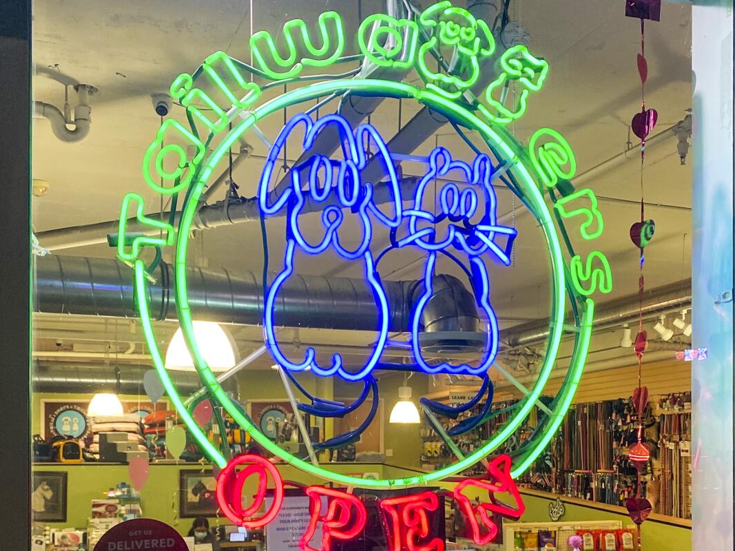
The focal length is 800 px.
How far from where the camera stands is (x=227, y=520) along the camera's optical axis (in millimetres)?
2378

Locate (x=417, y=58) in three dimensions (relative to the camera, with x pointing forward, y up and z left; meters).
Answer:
(2.33, 0.63, -0.14)

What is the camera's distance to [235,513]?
2.13m

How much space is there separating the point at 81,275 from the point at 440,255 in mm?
1083

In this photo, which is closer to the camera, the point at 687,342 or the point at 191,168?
the point at 191,168

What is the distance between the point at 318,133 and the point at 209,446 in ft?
3.08

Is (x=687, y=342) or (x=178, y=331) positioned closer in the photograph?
(x=178, y=331)

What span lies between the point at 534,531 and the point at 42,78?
5419 millimetres

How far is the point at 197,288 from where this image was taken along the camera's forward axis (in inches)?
90.3

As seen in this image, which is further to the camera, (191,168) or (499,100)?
(499,100)

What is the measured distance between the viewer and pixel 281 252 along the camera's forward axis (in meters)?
2.35

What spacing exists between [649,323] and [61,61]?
206 cm

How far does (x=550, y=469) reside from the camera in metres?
3.62

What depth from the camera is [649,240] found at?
270cm

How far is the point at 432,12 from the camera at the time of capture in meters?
2.37

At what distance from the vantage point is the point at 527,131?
249 cm

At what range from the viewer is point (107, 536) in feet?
6.91

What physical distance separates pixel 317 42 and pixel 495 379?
56.2 inches

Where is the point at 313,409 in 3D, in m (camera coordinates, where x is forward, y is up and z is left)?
(2.35, -0.39, 0.16)

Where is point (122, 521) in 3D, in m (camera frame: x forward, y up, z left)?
(2.16, -0.67, 0.67)

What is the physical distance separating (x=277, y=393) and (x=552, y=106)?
6.24ft
